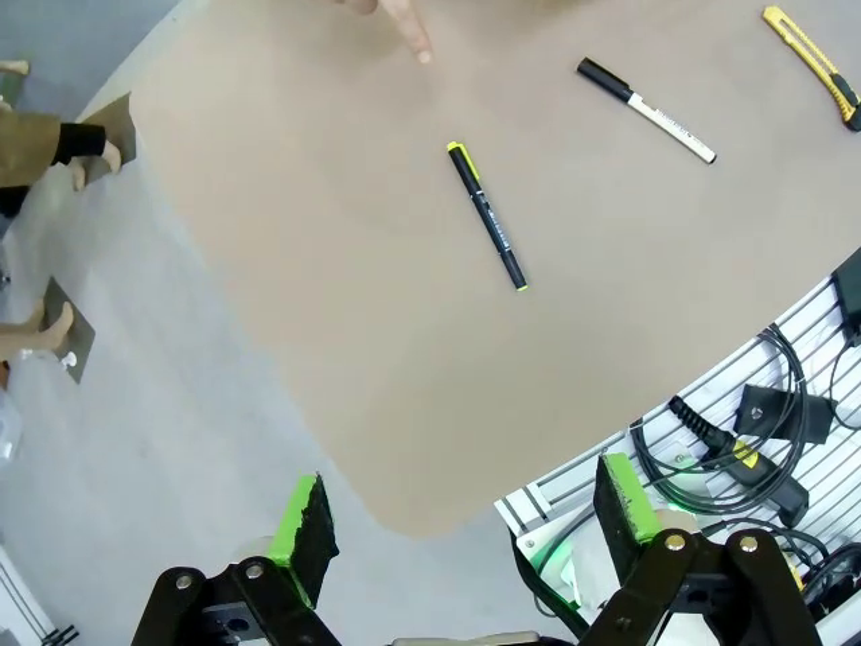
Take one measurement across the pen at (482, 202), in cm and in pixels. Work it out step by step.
Actual size ~ 13.4 cm
Edges: (452, 141), (526, 288)
Size in pixels = sqrt((526 - 452)**2 + (288 - 141)**2) = 165 px
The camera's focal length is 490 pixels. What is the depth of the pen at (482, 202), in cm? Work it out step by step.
Depth = focal length * actual size / size in pixels = 490 * 13.4 / 165 = 39.8 cm
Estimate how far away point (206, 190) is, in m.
0.44
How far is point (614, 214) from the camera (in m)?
0.37
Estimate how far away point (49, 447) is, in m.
1.74
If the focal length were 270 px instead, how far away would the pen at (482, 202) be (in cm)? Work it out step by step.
Depth = focal length * actual size / size in pixels = 270 * 13.4 / 165 = 21.9 cm
